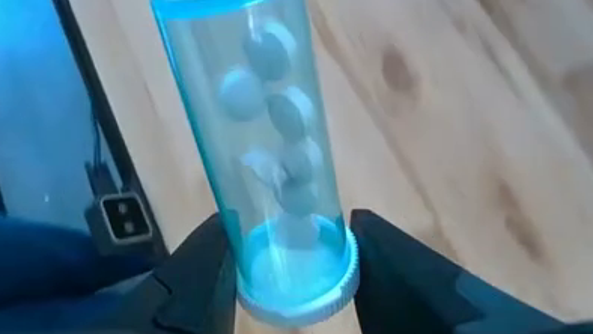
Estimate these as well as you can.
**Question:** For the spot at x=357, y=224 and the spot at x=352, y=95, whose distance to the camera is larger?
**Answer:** The spot at x=352, y=95 is deeper.

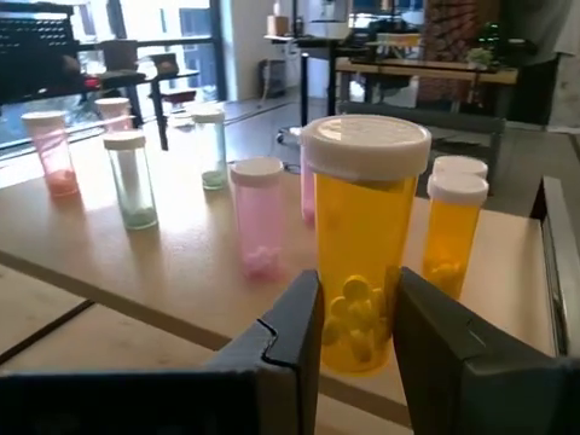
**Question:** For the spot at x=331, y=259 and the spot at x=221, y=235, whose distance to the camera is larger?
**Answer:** The spot at x=221, y=235 is deeper.

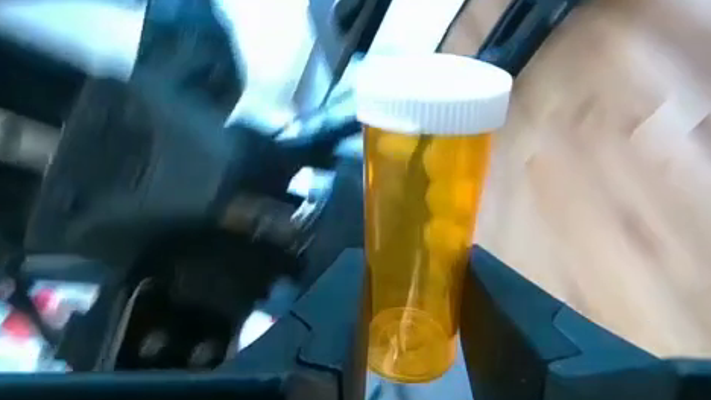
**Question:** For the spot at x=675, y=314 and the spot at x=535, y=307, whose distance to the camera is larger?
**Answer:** The spot at x=675, y=314 is deeper.

